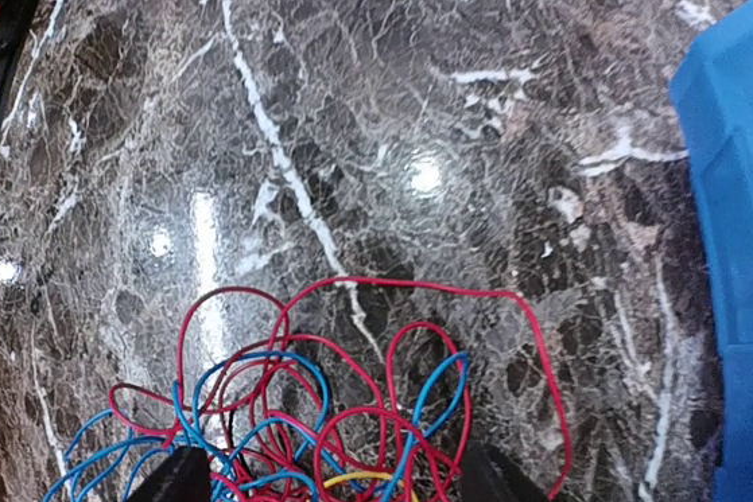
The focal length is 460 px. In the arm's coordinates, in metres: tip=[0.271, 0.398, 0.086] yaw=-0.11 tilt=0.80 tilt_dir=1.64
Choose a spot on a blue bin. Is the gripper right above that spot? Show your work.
Blue bin: at (728, 189)
Where the gripper would land: (372, 438)
Offset right in the image ≈ 0.134 m
Offset up in the image ≈ 0.072 m
Image right, in the arm's axes = (cos(yaw), sin(yaw)) = (cos(-0.11), sin(-0.11)) = (0.994, -0.110)
Image up, in the arm's axes = (-sin(yaw), cos(yaw)) = (0.110, 0.994)
Move = offset right × image right + offset up × image up = 0.134 × (0.994, -0.110) + 0.072 × (0.110, 0.994) = (0.141, 0.057) m
Target = tip + move = (0.271, 0.398) + (0.141, 0.057) = (0.412, 0.455) m
Length of the move = √(0.141² + 0.057²) = 0.152 m
Lined up (within 0.02 m)? 0.152 ≥ 0.02, so no
